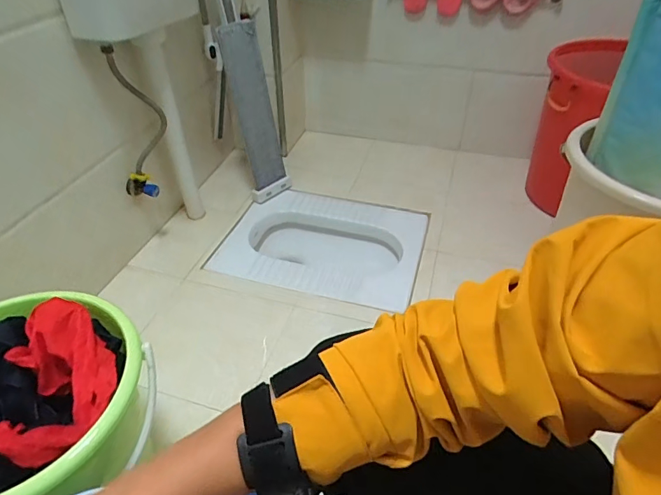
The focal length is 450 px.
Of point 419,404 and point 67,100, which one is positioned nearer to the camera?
point 419,404

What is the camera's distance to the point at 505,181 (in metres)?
1.391

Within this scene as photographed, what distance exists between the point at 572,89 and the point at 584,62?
0.093m

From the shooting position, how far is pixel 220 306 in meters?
1.052

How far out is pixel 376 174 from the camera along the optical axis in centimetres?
135.2

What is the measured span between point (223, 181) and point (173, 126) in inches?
8.63

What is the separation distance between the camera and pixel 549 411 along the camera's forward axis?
23.4 centimetres

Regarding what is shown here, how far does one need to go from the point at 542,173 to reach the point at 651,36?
18.26 inches

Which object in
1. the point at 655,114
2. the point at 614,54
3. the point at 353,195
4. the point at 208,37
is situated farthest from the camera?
the point at 353,195

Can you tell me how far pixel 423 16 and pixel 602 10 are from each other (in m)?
0.453

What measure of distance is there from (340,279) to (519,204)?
619mm

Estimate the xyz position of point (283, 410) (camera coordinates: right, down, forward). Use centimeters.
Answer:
(-3.1, 10.5, 28.7)

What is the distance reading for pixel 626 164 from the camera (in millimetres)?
783

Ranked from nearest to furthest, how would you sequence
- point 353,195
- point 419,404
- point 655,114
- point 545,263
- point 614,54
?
point 545,263
point 419,404
point 655,114
point 614,54
point 353,195

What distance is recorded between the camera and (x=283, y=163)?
1.351m

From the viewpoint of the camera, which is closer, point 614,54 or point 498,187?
point 614,54

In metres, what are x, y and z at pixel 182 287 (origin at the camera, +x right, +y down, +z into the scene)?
(-0.365, 0.098, 1.090)

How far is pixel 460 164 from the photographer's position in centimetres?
143.2

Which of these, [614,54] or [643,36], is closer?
[643,36]

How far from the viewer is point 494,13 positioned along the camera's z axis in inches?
46.97

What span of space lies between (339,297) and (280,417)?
2.873ft

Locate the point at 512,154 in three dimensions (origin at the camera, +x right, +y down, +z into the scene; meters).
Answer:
(0.575, -0.293, 1.426)

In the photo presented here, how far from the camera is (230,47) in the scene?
106.0cm
